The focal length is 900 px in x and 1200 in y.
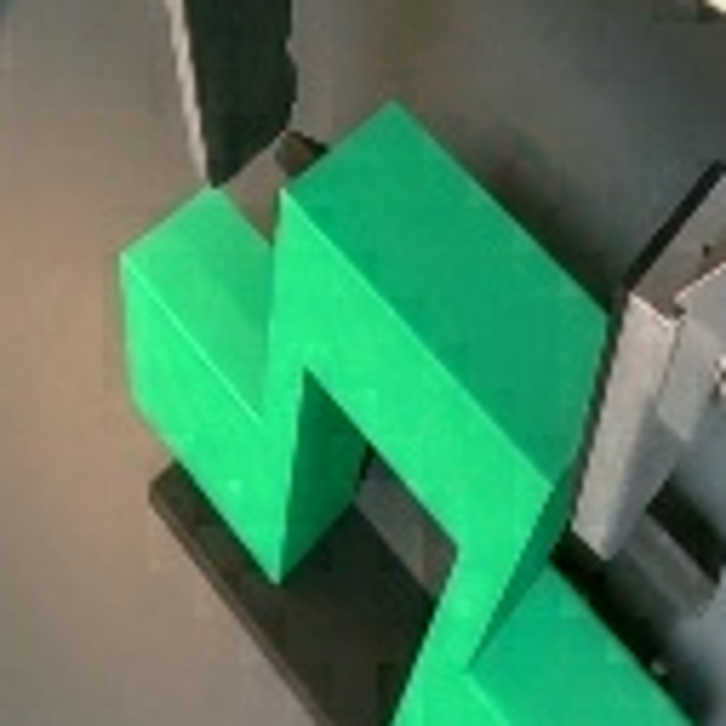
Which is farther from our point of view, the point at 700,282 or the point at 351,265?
the point at 351,265

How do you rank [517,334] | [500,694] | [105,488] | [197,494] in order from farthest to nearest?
1. [105,488]
2. [197,494]
3. [500,694]
4. [517,334]

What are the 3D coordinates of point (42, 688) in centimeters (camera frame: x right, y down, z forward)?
(-11.4, 8.7, 30.9)

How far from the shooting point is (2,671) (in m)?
0.317

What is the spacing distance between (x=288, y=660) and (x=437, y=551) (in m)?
0.046

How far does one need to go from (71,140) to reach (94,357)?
2.14 inches

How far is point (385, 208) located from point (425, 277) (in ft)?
0.043

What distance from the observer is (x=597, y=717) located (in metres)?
0.181

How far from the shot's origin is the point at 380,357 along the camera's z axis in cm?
15.7

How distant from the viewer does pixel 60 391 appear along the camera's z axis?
304 millimetres

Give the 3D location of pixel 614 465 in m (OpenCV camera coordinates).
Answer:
(0.034, 0.011, 0.120)

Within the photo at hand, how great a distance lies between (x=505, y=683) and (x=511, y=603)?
1.4 centimetres

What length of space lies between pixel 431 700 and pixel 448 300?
76 mm

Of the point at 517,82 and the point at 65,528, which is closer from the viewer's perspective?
the point at 517,82

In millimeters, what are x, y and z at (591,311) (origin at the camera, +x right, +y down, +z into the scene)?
(40, -7, 158)

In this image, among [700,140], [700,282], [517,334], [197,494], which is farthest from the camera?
[197,494]

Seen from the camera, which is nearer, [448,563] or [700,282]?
[700,282]

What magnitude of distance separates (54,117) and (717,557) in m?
0.231

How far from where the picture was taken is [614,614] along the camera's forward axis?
22.5 centimetres

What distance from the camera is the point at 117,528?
294mm

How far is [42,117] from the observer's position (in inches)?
12.02

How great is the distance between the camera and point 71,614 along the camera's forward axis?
0.303m

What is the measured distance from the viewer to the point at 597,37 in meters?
0.229
